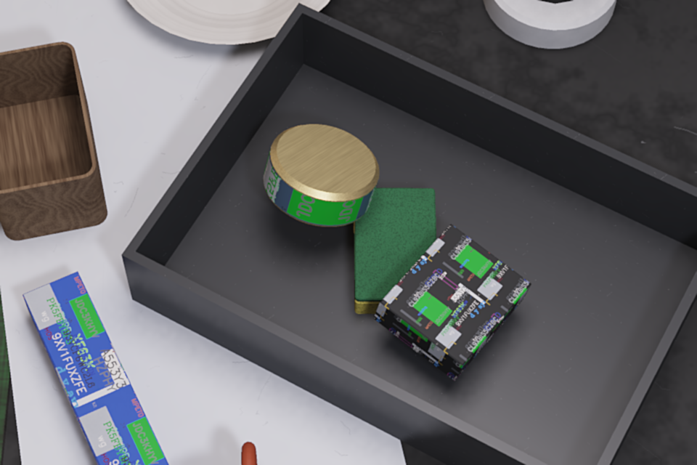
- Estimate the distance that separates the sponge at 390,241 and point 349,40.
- 0.17 m
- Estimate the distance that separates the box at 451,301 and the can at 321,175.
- 0.14 m
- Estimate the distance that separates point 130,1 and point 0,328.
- 0.71 m
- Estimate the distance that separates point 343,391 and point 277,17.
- 0.35 m
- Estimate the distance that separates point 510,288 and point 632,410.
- 0.13 m
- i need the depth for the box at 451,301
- 1.21 m
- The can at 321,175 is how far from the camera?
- 1.23 m
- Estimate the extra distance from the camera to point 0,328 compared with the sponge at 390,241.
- 0.71 m
